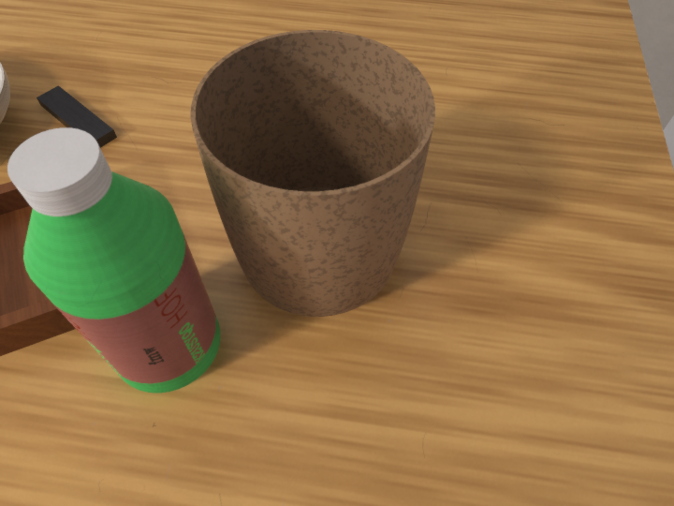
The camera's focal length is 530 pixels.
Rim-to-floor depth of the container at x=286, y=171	4.5 inches
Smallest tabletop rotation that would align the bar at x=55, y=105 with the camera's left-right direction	42 deg
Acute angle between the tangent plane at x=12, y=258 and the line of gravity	90 deg
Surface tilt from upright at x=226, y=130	1 deg
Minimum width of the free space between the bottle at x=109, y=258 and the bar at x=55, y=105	5.5 inches
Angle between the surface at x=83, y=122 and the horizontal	0 deg
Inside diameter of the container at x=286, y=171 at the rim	4.2 inches
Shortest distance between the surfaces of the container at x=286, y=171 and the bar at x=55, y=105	5.1 inches
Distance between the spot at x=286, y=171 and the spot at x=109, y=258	6.7 inches
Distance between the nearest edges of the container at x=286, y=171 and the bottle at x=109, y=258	0.9 inches
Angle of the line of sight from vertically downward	34 deg
